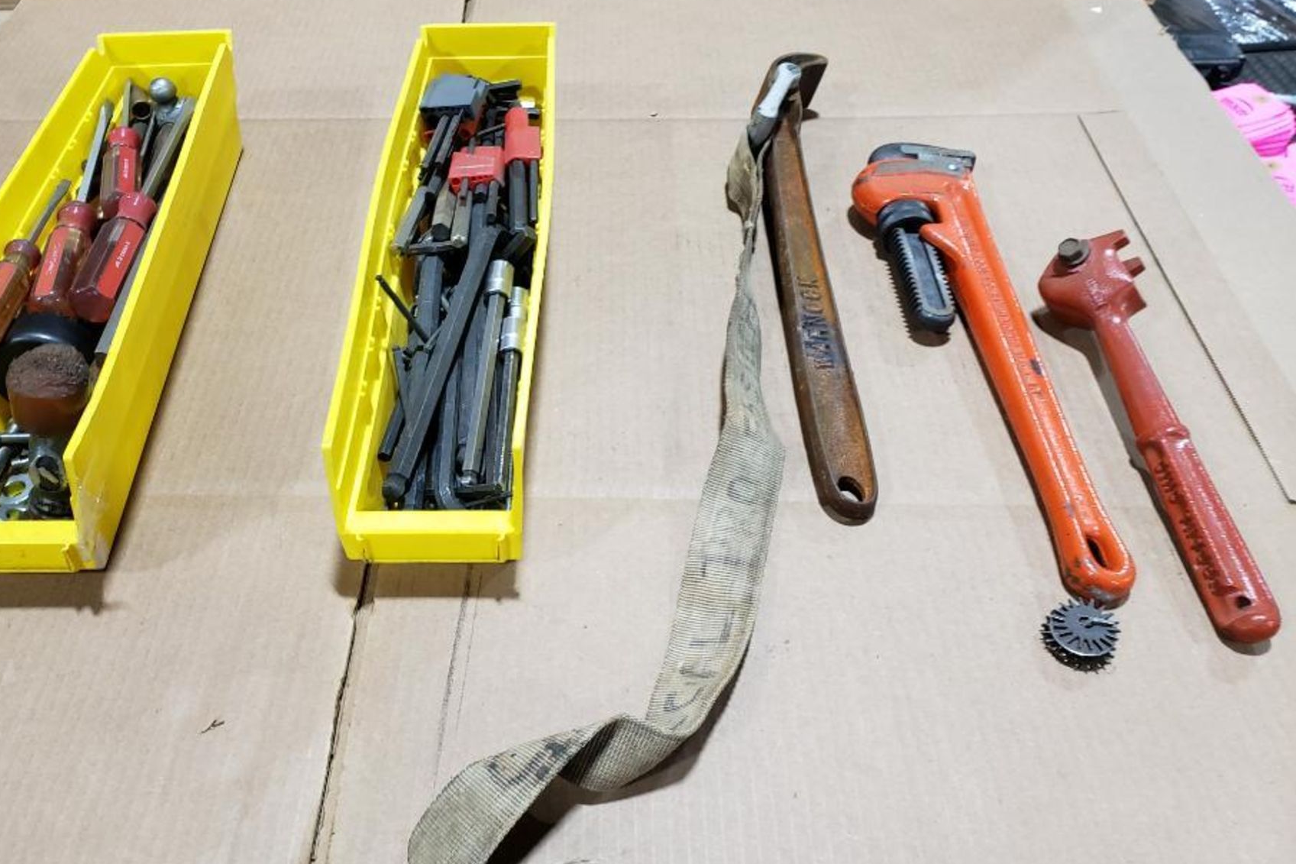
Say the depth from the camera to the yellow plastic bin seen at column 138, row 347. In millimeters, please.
Somewhere near 955 millimeters.
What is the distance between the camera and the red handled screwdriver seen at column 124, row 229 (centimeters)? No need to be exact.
102 centimeters, roughly.
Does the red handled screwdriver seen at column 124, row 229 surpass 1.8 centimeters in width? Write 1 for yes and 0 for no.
1
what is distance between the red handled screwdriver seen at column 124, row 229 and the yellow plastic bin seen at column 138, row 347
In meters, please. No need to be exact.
Around 0.11 meters.
